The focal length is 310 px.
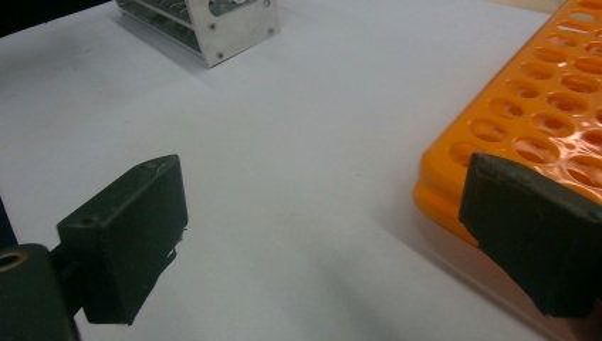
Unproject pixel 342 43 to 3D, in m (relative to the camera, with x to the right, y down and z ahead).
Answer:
(0.046, -0.136, 0.331)

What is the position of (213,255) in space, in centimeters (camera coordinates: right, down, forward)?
(-5.1, 5.0, 18.2)

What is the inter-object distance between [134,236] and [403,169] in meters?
0.178

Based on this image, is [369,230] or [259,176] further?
[259,176]

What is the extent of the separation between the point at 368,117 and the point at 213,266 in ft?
0.527

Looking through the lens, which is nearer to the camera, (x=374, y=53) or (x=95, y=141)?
(x=95, y=141)

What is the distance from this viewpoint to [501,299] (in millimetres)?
150

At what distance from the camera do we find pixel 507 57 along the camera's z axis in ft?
0.930

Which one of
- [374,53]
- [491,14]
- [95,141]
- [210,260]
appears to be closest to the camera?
[210,260]

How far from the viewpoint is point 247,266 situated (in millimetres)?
175

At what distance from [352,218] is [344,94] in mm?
127

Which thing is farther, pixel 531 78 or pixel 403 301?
pixel 531 78

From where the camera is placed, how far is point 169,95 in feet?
0.983

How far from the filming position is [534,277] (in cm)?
7.1

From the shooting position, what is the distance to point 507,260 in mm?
77

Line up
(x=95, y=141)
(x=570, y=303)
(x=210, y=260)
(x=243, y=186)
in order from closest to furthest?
(x=570, y=303) < (x=210, y=260) < (x=243, y=186) < (x=95, y=141)

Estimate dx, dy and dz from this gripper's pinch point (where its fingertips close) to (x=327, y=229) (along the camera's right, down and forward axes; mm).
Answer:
(7, 29, 74)

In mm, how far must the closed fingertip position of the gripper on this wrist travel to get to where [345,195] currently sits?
91

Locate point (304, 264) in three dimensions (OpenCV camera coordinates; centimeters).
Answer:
(0.2, 5.3, 17.3)

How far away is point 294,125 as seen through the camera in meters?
0.252

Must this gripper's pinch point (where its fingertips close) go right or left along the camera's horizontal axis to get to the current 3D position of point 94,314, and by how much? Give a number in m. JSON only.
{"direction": "left", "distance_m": 0.052}

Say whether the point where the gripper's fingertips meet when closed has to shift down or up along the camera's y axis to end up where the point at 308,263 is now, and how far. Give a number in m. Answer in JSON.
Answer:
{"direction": "down", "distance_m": 0.046}

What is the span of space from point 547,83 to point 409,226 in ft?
0.379

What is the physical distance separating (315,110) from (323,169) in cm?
6.7

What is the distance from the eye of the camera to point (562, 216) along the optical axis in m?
0.064

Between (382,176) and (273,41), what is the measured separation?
0.732 feet

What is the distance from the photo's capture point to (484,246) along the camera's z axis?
0.084 metres
